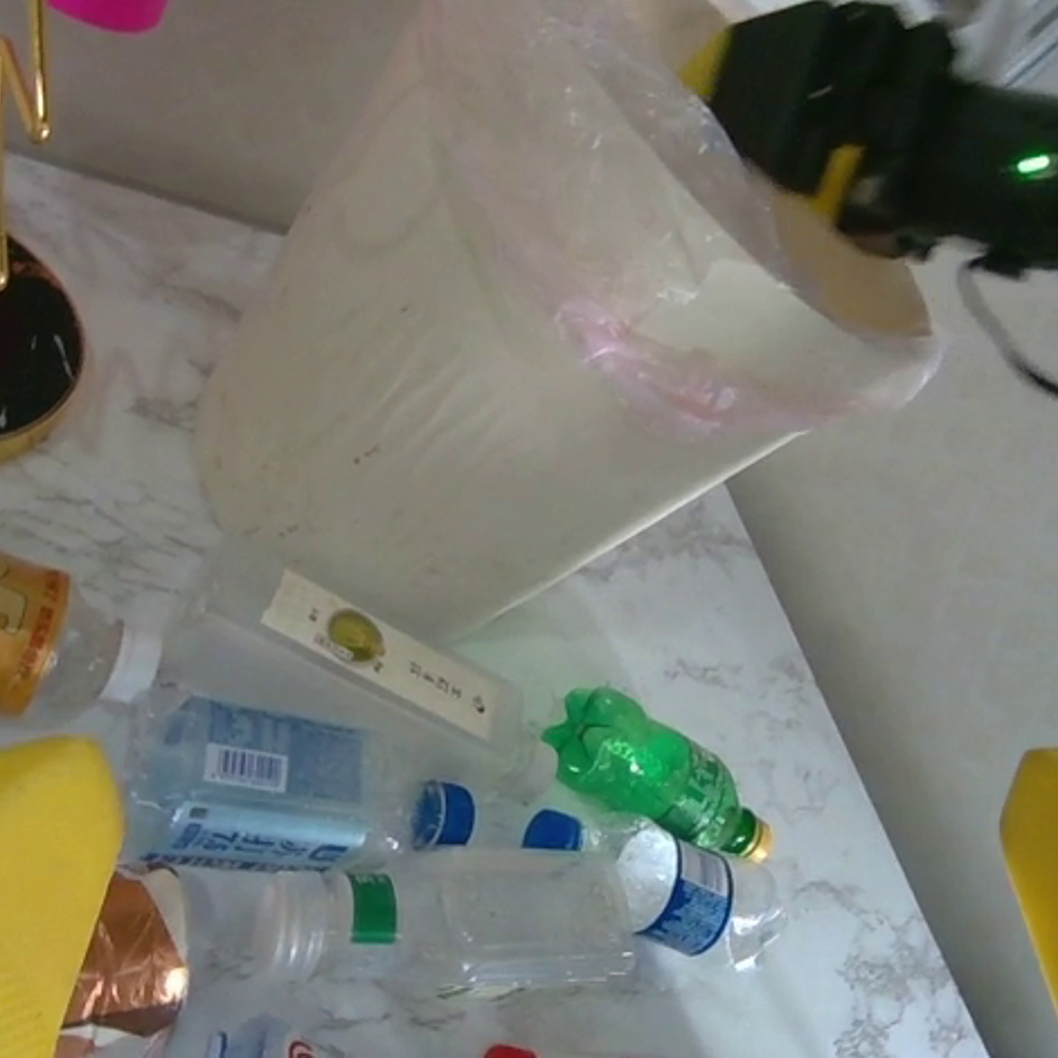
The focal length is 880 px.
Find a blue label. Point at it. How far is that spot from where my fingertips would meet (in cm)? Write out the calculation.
Where the fingertips would meet: at (559, 788), depth: about 9.5 cm
Blue label: at (692, 921), depth: about 46.1 cm
Ahead = object depth - fingertip depth = 46.1 - 9.5 = 36.6 cm
Right of the fingertips: about 7.3 cm
Down from the fingertips: about 18.5 cm
Total distance = sqrt(ahead^2 + right^2 + down^2) = sqrt(36.6^2 + 7.3^2 + 18.5^2) = 41.7 cm
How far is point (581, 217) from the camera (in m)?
0.280
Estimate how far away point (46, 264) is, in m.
0.442
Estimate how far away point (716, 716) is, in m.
0.650
